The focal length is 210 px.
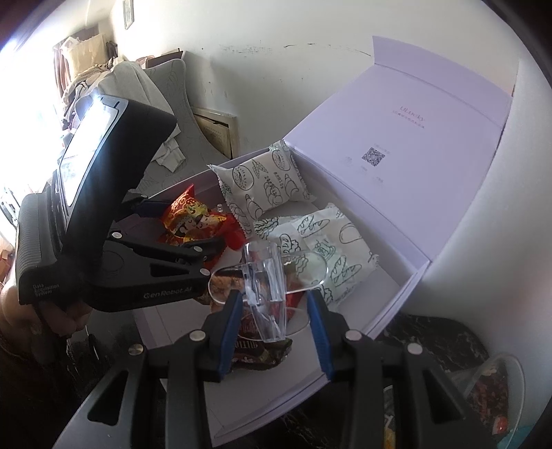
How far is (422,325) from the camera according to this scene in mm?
170

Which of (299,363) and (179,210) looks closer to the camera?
(299,363)

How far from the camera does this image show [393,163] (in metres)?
0.18

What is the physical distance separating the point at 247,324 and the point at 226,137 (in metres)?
0.82

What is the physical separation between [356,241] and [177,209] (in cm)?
17.0

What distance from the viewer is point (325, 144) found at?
22.3cm

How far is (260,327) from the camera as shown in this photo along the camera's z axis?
11.5 cm

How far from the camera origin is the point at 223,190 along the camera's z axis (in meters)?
0.22

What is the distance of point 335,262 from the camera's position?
0.17 meters

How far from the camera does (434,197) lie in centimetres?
15.7

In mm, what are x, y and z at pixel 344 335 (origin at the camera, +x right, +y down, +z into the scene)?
(28, 39, 76)

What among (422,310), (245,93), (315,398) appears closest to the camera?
(315,398)

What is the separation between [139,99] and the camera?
49.9cm

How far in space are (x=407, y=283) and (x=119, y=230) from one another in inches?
9.28

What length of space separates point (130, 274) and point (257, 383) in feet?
0.42

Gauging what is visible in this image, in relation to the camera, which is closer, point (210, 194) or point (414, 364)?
point (414, 364)

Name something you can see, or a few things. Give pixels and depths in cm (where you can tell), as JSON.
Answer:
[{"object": "clear plastic scoop", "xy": [266, 286]}, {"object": "clear container", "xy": [493, 390]}, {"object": "dark tabletop", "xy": [431, 338], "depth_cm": 16.0}, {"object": "brown snack bag", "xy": [255, 349], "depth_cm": 12.5}]

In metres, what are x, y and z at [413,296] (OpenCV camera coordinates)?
(0.126, 0.052, 0.157)
